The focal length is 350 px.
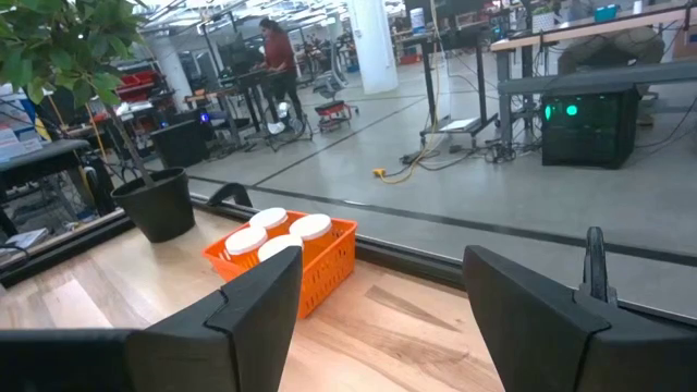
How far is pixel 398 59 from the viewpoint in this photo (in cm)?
537.9

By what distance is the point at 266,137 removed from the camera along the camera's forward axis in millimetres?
4743

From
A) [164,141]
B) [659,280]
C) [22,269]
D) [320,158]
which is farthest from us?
[164,141]

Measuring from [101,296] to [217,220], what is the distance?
208mm

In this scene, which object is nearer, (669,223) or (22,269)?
(22,269)

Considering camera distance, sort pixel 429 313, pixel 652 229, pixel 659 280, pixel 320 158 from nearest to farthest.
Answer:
pixel 429 313 → pixel 659 280 → pixel 652 229 → pixel 320 158

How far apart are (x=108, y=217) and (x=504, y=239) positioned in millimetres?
1673

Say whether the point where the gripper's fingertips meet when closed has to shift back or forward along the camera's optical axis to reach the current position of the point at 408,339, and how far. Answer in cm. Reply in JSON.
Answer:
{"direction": "forward", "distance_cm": 19.1}

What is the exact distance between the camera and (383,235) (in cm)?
208.9

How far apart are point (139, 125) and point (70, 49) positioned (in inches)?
203.24

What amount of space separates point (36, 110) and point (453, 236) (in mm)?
1868

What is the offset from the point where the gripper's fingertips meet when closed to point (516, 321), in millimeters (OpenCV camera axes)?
(26, 9, -32)

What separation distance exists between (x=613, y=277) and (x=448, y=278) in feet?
4.661

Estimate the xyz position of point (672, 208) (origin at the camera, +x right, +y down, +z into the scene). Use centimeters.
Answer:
(155.9, 4.8, 169.1)

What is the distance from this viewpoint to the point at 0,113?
1.127 meters

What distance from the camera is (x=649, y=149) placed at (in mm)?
2290

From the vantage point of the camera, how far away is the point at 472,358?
0.269 meters

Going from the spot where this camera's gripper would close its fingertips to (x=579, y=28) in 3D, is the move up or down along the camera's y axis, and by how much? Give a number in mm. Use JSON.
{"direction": "up", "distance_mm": 1002}

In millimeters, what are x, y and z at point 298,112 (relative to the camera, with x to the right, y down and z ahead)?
(-669, -1131, 4661)

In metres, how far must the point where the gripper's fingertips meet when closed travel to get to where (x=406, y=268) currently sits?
0.281

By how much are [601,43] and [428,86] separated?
138.0 cm

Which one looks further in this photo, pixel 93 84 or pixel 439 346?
pixel 93 84

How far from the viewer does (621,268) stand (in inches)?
55.65

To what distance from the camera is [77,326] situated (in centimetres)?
42.4

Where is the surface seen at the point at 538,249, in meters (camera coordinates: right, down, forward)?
(0.883, 0.240, 1.645)

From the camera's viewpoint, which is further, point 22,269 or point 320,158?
point 320,158

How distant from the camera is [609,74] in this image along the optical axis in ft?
6.931
